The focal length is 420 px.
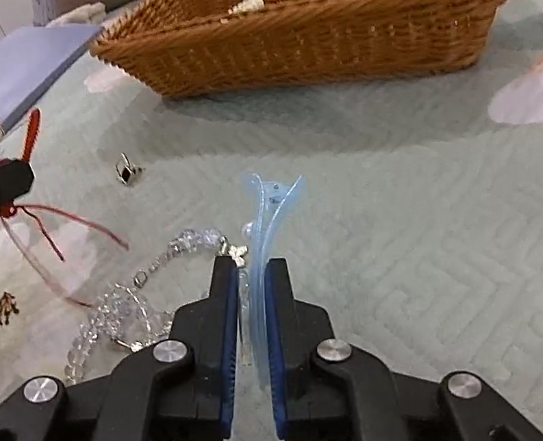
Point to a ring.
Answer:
(129, 169)

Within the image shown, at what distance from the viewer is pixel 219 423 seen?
7.3 centimetres

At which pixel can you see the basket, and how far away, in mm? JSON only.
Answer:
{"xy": [320, 36], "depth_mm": 220}

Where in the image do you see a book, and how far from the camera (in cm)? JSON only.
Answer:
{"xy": [12, 70], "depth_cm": 46.5}

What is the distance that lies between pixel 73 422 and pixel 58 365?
12.3 centimetres

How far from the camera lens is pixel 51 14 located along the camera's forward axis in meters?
0.738

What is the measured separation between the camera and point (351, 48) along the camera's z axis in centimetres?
22.7

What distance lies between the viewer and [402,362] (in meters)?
0.130

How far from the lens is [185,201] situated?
0.221m

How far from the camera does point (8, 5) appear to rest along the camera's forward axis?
118.9 centimetres

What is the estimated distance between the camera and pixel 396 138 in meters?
0.205

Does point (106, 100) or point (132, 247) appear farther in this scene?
point (106, 100)

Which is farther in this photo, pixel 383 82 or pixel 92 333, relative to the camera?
pixel 383 82

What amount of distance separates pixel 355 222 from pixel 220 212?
2.68 inches

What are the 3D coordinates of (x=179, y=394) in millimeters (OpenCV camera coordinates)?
(-18, 35, 77)

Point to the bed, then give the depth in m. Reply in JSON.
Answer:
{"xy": [491, 255], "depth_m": 0.144}

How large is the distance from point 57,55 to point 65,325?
1.504ft

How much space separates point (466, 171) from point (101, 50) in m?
0.239

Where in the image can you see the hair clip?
(269,214)

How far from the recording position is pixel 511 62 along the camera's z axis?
21.4 cm

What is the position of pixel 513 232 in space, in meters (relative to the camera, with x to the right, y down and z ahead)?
(0.095, 0.008, 0.146)
